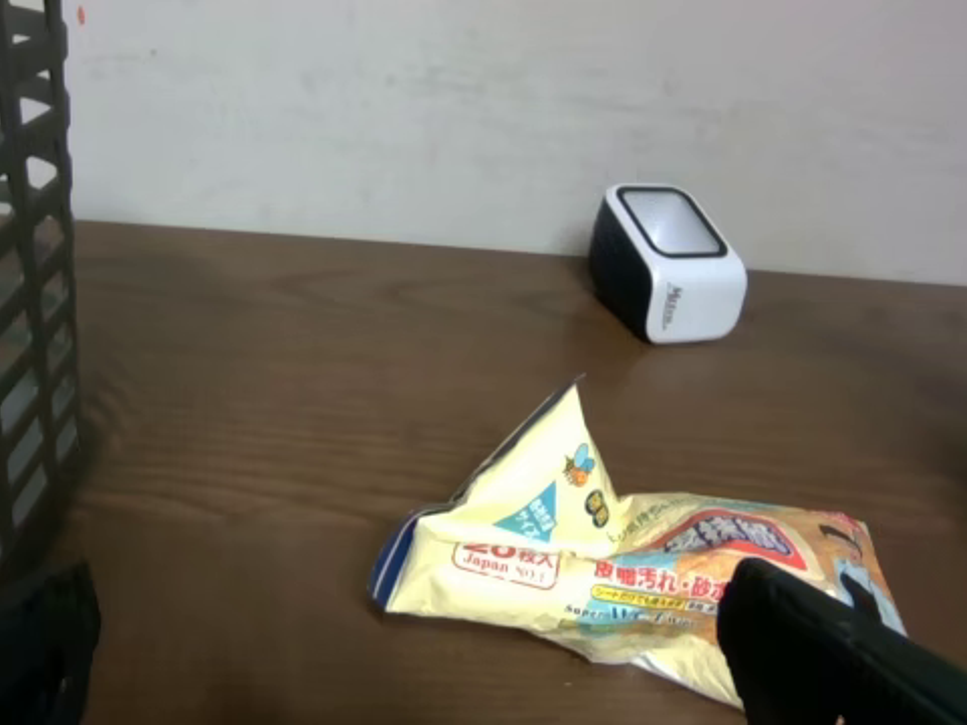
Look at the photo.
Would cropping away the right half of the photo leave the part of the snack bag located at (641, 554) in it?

No.

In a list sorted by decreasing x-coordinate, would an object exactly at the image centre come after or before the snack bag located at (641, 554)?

After.

